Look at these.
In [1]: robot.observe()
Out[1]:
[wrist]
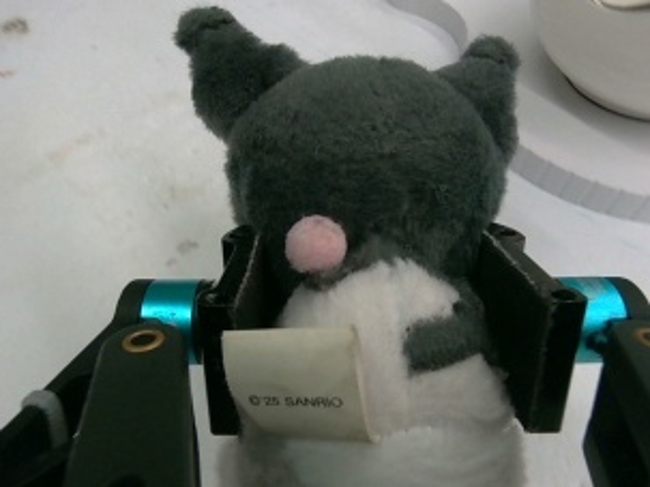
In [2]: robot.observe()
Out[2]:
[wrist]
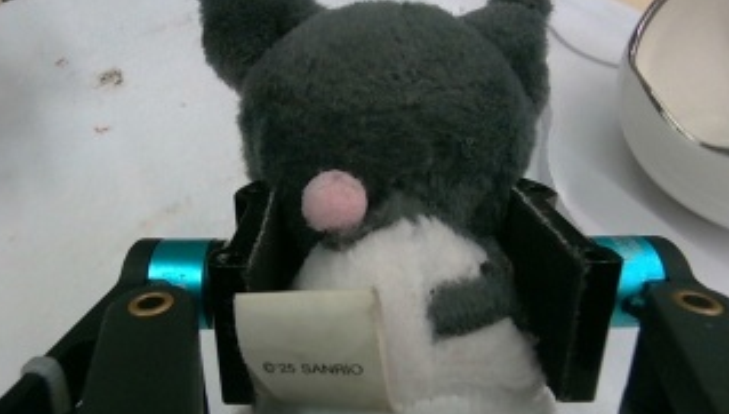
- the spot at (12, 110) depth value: 32.6 cm
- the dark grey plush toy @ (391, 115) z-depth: 6.8 cm
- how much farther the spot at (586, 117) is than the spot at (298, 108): 21.1 cm
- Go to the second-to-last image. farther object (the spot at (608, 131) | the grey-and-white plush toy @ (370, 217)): the spot at (608, 131)
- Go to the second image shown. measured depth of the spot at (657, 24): 23.8 cm
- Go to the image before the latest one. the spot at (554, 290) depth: 7.0 cm
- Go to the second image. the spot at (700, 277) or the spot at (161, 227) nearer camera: the spot at (700, 277)
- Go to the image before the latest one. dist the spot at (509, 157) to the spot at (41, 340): 17.1 cm
